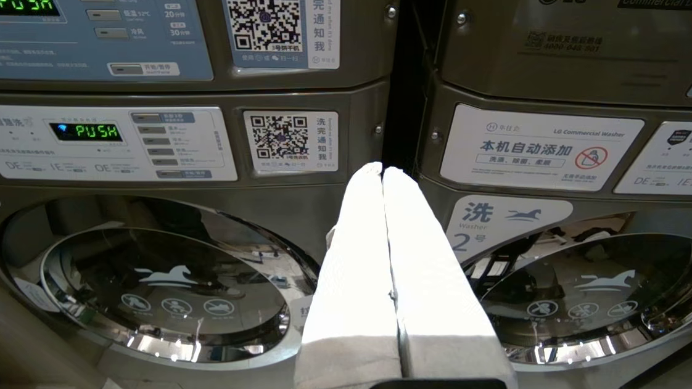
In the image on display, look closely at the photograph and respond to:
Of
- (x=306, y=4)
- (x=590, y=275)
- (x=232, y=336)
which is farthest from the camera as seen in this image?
(x=232, y=336)

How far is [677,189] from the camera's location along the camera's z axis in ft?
1.578

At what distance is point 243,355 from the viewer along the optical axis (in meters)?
0.820

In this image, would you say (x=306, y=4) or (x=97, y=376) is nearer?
(x=306, y=4)

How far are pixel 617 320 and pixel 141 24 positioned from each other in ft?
2.937

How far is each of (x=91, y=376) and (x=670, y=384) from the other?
150.1 centimetres

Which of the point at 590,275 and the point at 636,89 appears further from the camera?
the point at 590,275

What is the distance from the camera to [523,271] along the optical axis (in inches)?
25.42

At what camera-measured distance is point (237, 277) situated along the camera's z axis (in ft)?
2.142

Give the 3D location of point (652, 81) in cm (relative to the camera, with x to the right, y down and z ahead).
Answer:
(28.7, -10.5, 37.9)

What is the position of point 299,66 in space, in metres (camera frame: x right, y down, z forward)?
(-0.044, -0.121, 0.385)

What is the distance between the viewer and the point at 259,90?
0.404 meters

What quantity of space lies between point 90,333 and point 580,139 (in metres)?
0.900

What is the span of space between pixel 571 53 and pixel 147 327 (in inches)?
31.98

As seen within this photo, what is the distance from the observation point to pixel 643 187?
0.479 m

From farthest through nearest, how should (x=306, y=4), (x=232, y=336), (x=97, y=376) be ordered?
(x=97, y=376) → (x=232, y=336) → (x=306, y=4)

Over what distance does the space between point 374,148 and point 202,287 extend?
392 mm

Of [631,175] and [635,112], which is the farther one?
[631,175]

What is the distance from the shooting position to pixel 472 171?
47.9cm

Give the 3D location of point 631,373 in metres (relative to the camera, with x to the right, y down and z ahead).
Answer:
(0.698, 0.438, 0.971)

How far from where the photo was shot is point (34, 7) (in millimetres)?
333

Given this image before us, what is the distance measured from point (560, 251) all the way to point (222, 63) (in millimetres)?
537

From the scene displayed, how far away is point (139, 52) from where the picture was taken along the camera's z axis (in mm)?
361
